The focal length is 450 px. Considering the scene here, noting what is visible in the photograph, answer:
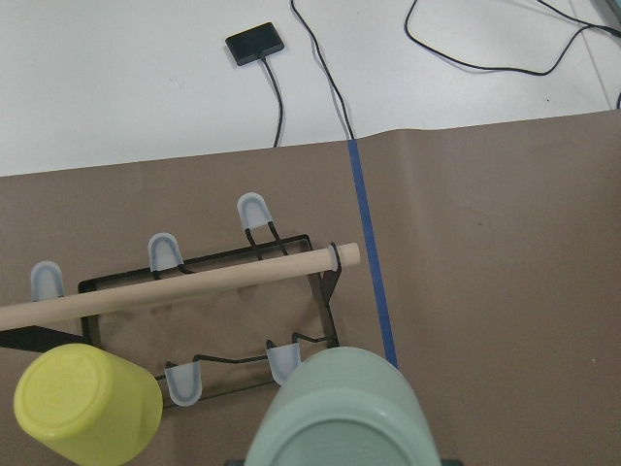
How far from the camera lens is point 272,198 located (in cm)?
47.7

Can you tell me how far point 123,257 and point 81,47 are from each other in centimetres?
37.3

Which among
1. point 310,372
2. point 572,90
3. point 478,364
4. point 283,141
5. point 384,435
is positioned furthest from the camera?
point 572,90

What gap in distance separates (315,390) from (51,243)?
41.2 cm

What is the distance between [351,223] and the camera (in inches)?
18.57

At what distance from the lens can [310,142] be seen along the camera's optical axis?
0.613 m

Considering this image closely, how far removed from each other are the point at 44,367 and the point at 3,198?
27.6cm

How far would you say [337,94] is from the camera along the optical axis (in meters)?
0.638

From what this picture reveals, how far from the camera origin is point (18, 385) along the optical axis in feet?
0.872

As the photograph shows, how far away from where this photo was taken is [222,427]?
410 millimetres

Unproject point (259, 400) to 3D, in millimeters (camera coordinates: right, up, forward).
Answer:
(-47, -153, 418)

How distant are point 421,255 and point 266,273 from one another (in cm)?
23.9

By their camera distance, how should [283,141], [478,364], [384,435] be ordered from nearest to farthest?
[384,435] < [478,364] < [283,141]

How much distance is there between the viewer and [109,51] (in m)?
0.640

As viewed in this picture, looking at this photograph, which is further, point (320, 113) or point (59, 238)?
point (320, 113)

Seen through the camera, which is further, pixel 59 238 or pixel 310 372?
pixel 59 238

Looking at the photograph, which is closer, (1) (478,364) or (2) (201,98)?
(1) (478,364)

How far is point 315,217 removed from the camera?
1.549ft

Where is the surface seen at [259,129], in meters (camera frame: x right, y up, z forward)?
(-0.069, 0.144, 0.614)

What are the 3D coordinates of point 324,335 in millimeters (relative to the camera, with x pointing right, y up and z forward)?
(14, -97, 435)

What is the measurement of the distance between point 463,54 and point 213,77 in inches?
14.49

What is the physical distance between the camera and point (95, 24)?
2.139ft

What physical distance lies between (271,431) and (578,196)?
1.568ft
